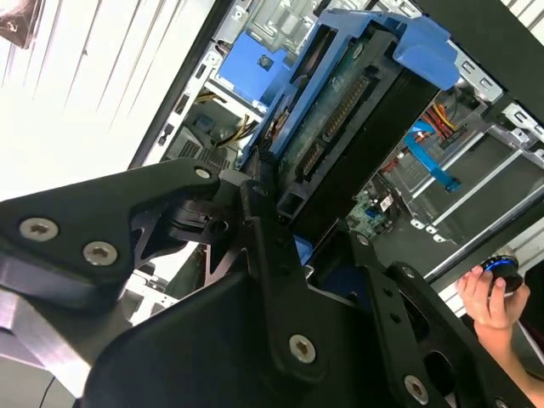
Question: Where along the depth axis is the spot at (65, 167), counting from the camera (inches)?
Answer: 20

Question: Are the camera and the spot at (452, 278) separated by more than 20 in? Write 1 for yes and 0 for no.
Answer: 0

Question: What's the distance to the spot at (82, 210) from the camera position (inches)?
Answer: 3

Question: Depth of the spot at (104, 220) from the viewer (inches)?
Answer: 3

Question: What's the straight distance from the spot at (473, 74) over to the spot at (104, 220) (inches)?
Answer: 12

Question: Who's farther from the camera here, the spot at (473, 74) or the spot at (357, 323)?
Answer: spot at (473, 74)

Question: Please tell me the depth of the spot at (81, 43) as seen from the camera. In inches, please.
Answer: 17

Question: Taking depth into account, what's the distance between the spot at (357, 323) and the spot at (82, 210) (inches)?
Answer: 3

